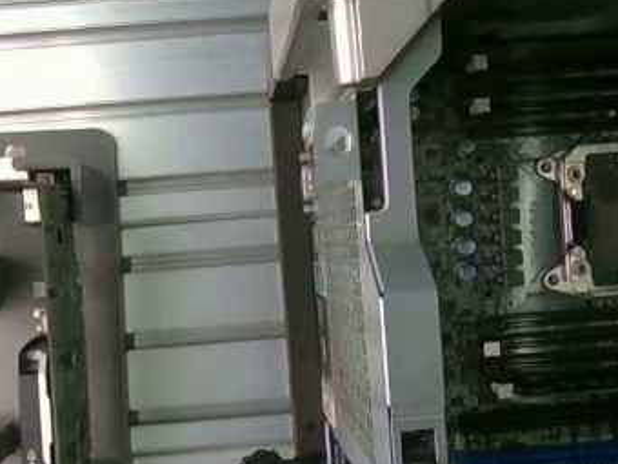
**In this picture, how far from the camera is point [369, 20]? I need it in centimetres. Reply in plain English.**
I'd say 21.0 centimeters.

**is point [506, 330] closer than 20 centimeters to the camera
Answer yes or no.**
No.

**Tell me the distance between the camera and point [79, 211]. I need it in centimetres. Reply in plain English.**
Close to 31.8 centimeters.

**Find the depth of point [288, 208]. I need it in centimetres. Reply in plain English.**
Somewhere near 35.4 centimeters.

**How much farther off is point [255, 13] than point [68, 199]? I need it in centimetres. Reply in plain English.**
It's 5.7 centimeters farther away.

**What's the depth to point [597, 48]? I need it in centimetres. Reply in plain English.**
Around 36.8 centimeters.

